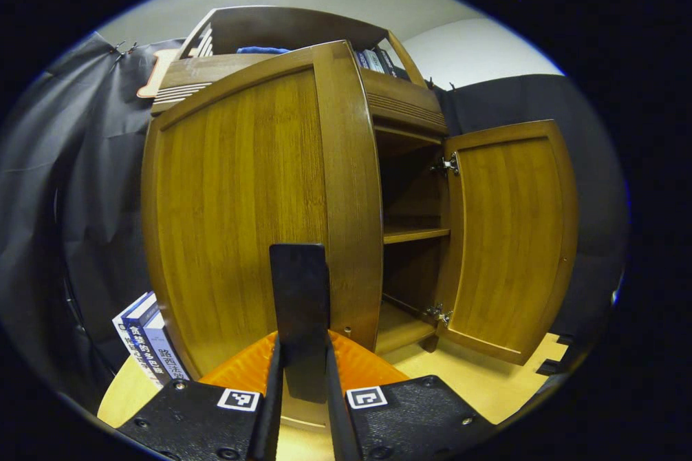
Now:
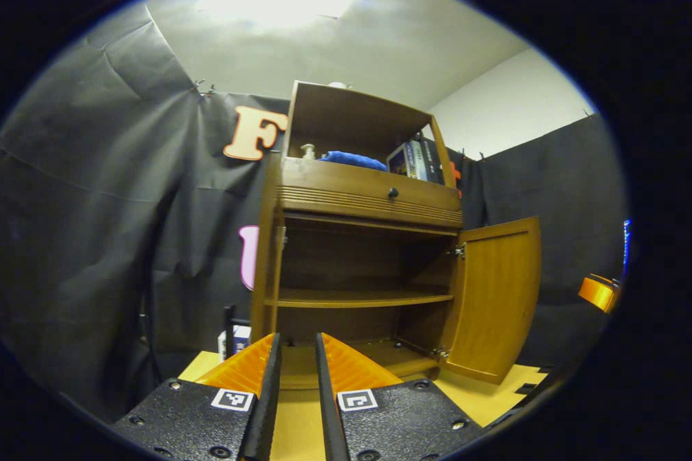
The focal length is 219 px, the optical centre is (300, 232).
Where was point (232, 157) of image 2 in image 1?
[146, 98]
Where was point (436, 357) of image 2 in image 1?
[432, 321]
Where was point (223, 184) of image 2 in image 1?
[135, 127]
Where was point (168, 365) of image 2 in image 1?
[115, 355]
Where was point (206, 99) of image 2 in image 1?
[127, 56]
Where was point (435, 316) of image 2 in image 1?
[425, 260]
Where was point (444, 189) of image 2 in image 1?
[414, 86]
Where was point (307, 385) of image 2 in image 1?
hidden
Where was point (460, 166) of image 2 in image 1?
[428, 92]
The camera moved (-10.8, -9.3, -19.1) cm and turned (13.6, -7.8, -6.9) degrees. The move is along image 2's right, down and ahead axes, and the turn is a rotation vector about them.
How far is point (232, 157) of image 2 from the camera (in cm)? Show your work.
In image 1: (146, 98)
Lens distortion: too large to triangulate
Depth by eye ≈ 83.0 cm
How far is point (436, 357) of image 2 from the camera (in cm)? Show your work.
In image 1: (432, 321)
Lens distortion: too large to triangulate
Depth by eye ≈ 51.0 cm
